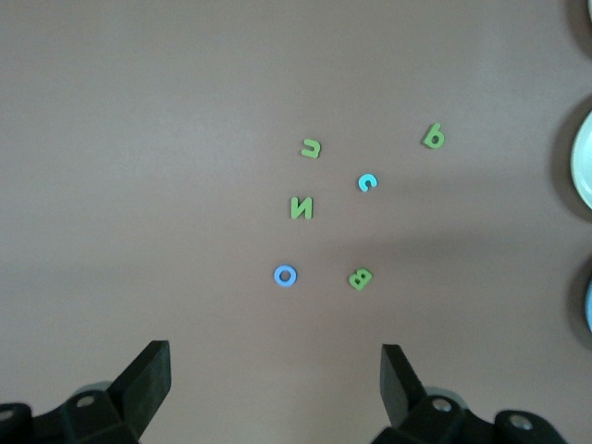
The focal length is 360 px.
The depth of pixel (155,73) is 50 centimeters.
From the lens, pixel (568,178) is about 51 centimeters away.
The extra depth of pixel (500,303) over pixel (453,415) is 45 centimeters.
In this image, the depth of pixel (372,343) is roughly 57 centimeters.
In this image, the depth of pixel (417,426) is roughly 10 centimeters.
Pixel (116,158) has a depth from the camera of 52 centimeters.
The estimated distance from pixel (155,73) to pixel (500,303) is 62 centimeters.
